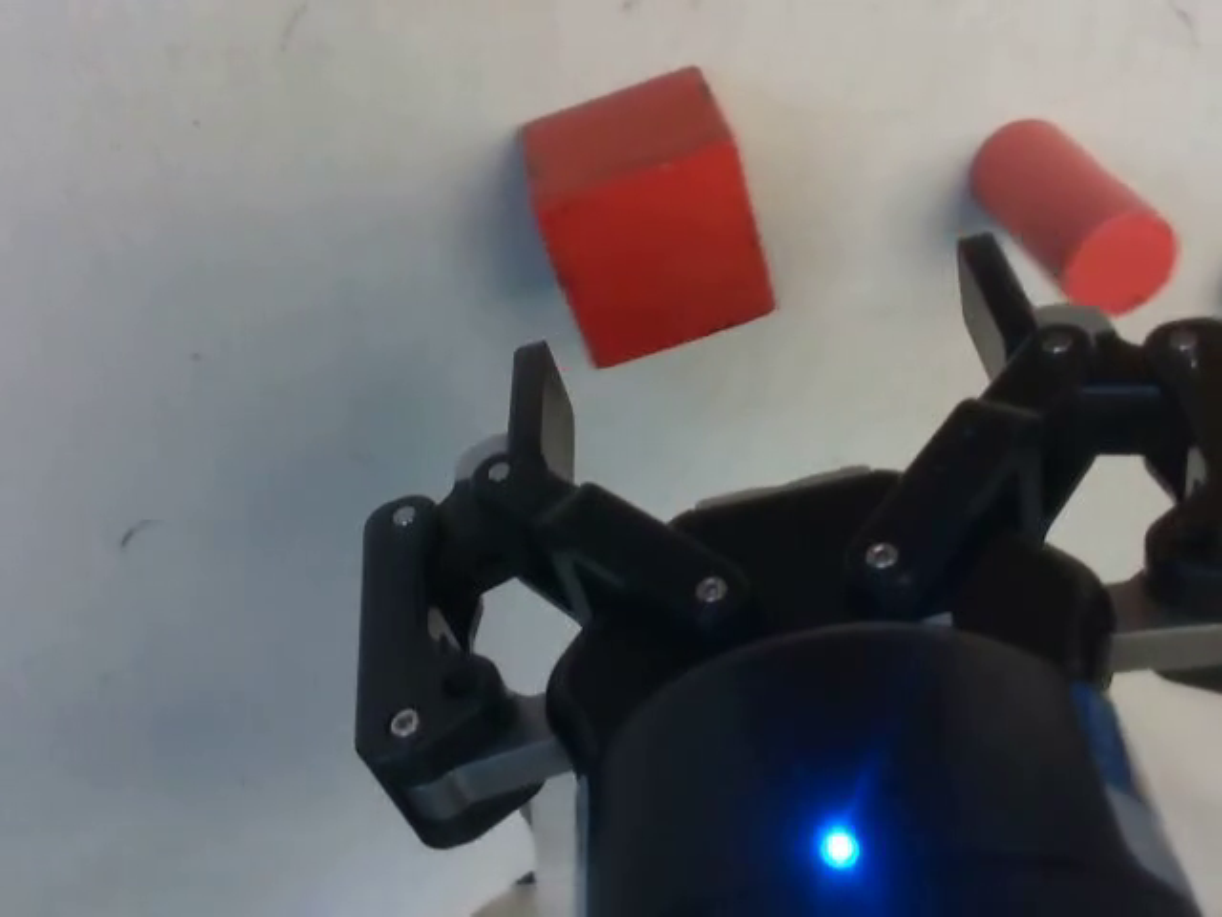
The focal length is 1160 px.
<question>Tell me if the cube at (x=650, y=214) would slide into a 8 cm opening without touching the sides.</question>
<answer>yep</answer>
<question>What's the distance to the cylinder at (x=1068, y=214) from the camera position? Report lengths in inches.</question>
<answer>approx. 11.0 in</answer>
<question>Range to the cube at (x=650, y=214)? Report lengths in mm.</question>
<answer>approx. 267 mm</answer>
